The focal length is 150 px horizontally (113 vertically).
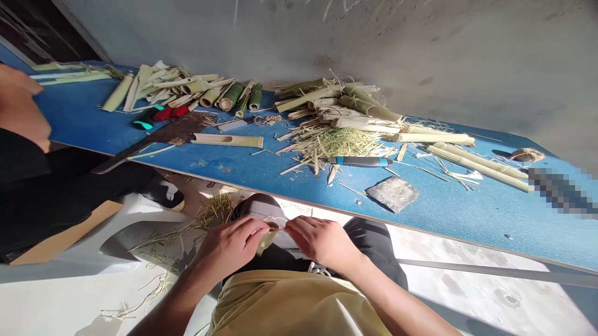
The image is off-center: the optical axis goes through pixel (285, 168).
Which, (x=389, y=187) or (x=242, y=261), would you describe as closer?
(x=242, y=261)

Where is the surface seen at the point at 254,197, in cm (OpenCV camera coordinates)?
(-12.4, 15.6, 59.6)

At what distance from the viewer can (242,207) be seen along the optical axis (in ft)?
1.94

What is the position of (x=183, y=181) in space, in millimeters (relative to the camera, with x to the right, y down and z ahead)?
(-848, 145, 1223)

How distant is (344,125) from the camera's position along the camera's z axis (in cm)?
41.2

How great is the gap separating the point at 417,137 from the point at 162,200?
1252 mm

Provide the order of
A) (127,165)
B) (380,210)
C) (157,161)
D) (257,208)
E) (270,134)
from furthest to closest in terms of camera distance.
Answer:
(127,165), (257,208), (270,134), (157,161), (380,210)

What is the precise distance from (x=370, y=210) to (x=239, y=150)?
0.34 meters

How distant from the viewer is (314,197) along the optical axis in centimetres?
29.5

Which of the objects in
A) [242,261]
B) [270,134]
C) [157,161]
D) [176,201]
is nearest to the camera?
[242,261]

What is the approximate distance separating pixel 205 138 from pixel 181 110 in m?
0.19

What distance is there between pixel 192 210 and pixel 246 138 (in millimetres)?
1050

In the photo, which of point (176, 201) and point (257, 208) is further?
point (176, 201)

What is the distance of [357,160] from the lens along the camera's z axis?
360mm

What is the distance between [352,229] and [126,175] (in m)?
0.97

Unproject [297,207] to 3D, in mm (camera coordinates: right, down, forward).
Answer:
(97, 413, 1168)

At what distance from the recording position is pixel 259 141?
1.179 feet

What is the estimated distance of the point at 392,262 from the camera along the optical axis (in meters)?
0.43

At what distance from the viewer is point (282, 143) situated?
39.9 cm

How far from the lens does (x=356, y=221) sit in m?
0.61

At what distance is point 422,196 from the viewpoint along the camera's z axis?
1.073 feet

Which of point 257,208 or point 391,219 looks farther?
point 257,208

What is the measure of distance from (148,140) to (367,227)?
778 mm
